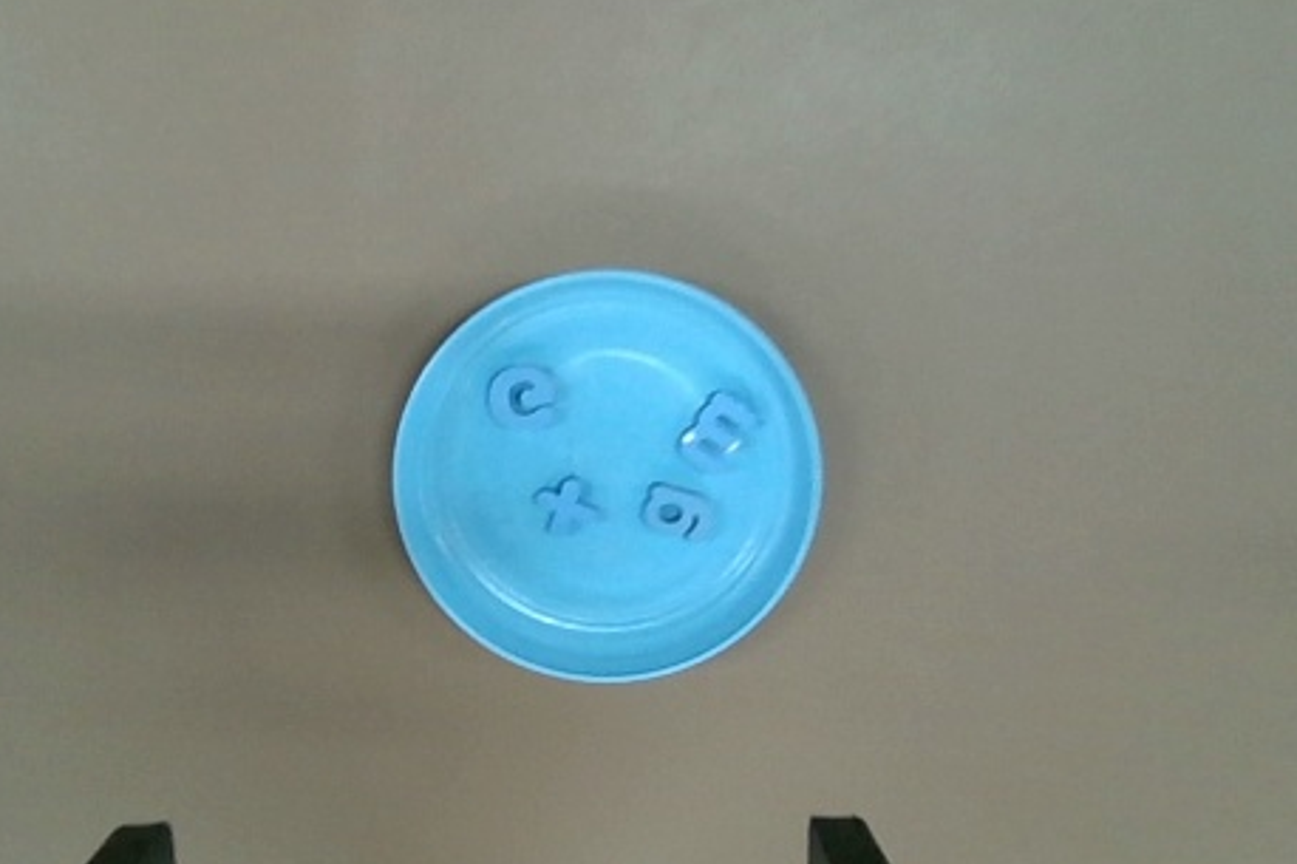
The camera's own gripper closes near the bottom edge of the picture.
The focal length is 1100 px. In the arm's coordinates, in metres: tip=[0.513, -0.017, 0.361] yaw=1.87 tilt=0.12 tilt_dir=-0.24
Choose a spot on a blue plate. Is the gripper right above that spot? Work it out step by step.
Blue plate: at (604, 448)
Where the gripper would land: (582, 396)
Gap right in the image ≈ 0.011 m
Gap up in the image ≈ -0.025 m
Image right, in the arm's axes = (cos(yaw), sin(yaw)) = (cos(1.87), sin(1.87)) = (-0.295, 0.956)
Image up, in the arm's axes = (-sin(yaw), cos(yaw)) = (-0.956, -0.295)
Move = gap right * image right + gap up * image up = 0.011 * (-0.295, 0.956) + (-0.025) * (-0.956, -0.295) = (0.021, 0.018) m
Goal = tip + move = (0.513, -0.017) + (0.021, 0.018) = (0.534, 0.001) m
Length of the move = sqrt(0.021^2 + 0.018^2) = 0.028 m
Lined up (within 0.02 m)? 0.028 >= 0.02, so no
